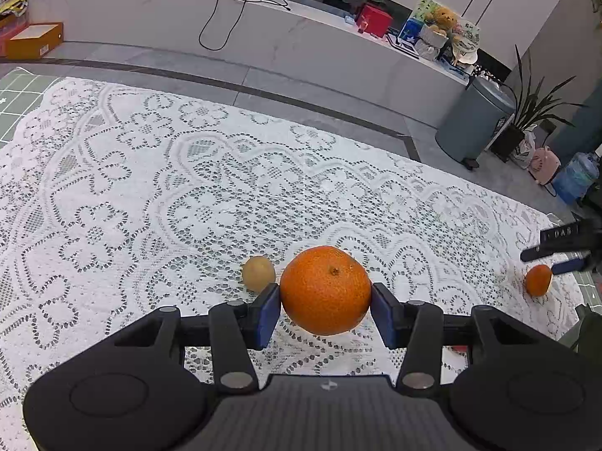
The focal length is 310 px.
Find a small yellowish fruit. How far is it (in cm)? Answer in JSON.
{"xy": [259, 272], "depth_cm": 22.1}
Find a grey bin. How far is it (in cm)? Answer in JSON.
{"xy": [472, 122], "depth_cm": 130.9}
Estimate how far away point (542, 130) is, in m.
1.882
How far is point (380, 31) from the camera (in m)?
1.282
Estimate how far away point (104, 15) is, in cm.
94.4
